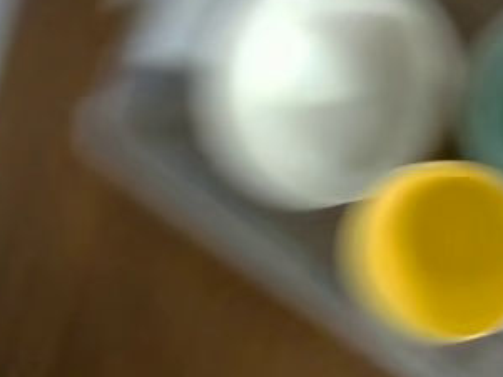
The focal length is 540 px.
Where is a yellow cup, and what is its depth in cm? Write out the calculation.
Position in the image: (445, 239)
Edge pixels: (394, 324), (495, 173)
Span in pixels = √((495 - 394)² + (324 - 173)²) = 182 px
True span ≈ 7.9 cm
Depth = focal length × true span / span in pixels = 540 × 7.9 / 182 = 23.4 cm
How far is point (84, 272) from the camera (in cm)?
44.3
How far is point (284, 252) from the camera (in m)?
0.371
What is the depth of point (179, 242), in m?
0.402
